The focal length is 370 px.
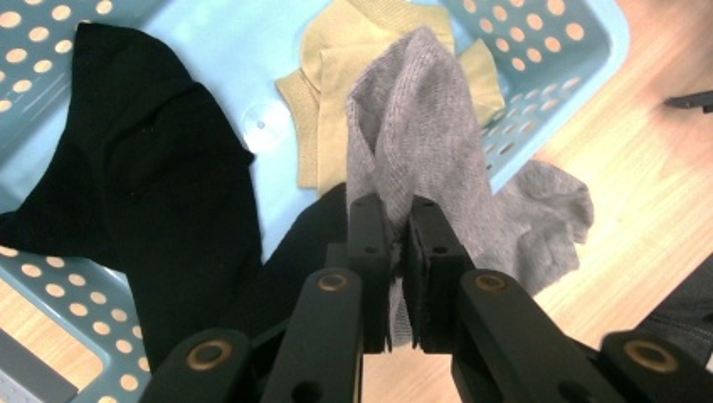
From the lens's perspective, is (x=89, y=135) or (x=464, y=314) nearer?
(x=464, y=314)

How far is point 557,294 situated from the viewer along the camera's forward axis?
10.19 inches

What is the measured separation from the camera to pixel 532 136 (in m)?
0.160

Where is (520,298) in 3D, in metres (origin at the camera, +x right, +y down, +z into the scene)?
(0.030, 0.018, 0.066)

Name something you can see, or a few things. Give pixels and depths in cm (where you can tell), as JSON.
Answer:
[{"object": "grey knitted sock", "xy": [421, 143]}, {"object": "black sock", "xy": [142, 183], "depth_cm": 20.8}, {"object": "pale yellow short sock", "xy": [328, 83], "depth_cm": 21.3}]

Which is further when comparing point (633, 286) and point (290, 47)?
point (633, 286)

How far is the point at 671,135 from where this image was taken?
25.7 cm

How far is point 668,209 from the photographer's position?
26.1 centimetres

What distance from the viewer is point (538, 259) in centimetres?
22.1

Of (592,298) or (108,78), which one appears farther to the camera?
(592,298)

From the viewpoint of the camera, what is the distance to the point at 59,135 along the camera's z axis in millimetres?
213

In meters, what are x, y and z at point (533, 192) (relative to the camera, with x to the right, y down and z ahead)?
(0.114, -0.006, 0.234)

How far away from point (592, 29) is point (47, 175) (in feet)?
0.909

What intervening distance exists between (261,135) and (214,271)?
8.8cm

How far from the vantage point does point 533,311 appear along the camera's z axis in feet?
0.204

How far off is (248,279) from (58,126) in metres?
0.143

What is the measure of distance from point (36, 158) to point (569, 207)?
1.074 feet

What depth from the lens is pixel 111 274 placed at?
0.222m
